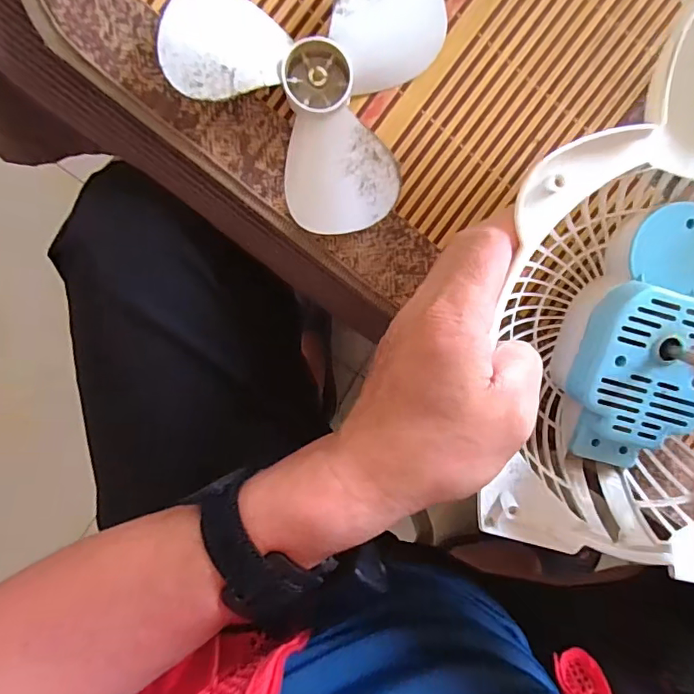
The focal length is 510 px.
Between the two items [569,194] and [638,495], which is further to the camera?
[638,495]

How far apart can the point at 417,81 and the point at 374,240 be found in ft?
0.324

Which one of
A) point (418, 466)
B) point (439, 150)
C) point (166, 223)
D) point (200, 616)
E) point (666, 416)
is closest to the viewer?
point (418, 466)

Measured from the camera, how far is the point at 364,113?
1.001ft

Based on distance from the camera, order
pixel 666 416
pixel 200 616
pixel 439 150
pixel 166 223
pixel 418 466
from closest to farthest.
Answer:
pixel 418 466
pixel 200 616
pixel 666 416
pixel 439 150
pixel 166 223

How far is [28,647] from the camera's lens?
0.237 meters

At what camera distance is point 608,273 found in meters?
0.318

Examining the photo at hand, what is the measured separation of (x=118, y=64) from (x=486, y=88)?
21.5cm

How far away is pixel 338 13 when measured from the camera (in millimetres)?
270

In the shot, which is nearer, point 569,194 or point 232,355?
point 569,194

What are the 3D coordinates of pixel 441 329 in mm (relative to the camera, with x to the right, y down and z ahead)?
(40, -8, 213)

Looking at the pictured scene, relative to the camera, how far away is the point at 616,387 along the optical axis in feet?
0.924

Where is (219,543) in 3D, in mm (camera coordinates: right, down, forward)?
(-58, 90, 240)

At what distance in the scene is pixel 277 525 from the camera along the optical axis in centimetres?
23.4

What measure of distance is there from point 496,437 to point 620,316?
11.7cm

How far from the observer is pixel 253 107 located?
0.302 meters

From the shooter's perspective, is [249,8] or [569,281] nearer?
[249,8]

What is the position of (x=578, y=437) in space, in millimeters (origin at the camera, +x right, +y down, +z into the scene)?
(143, 56, 306)

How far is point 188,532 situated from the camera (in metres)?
0.248

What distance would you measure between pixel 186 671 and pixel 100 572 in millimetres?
104

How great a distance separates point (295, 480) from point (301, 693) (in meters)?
0.106

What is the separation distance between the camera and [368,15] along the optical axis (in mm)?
274

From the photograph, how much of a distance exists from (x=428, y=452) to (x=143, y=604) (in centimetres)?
14.5
